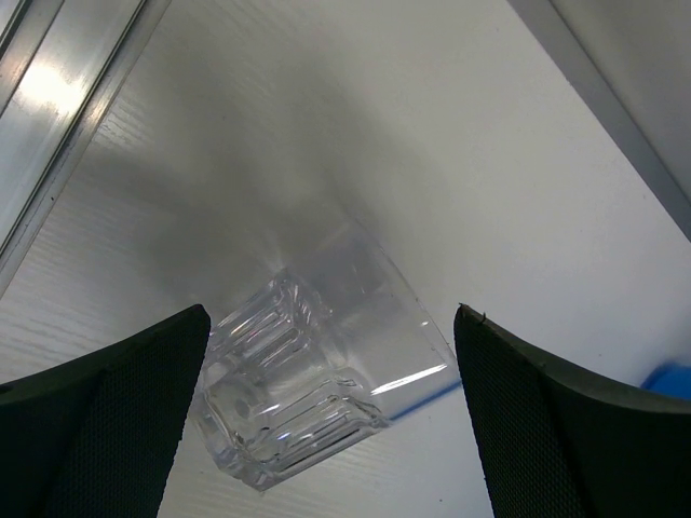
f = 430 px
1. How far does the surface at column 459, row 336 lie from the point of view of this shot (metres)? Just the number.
0.14
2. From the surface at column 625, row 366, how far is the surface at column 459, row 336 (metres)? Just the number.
0.27
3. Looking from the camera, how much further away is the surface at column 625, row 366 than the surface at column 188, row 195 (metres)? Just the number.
0.16
